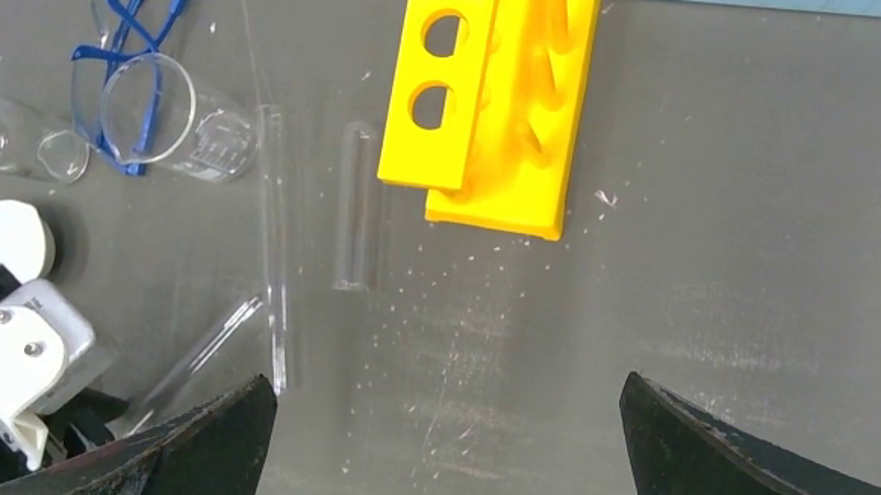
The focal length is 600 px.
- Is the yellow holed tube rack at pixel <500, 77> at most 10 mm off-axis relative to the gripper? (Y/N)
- N
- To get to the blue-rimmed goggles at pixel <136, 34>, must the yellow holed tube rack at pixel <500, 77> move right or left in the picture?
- Left
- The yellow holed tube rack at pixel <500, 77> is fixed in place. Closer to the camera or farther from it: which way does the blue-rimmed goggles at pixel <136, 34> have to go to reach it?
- Closer
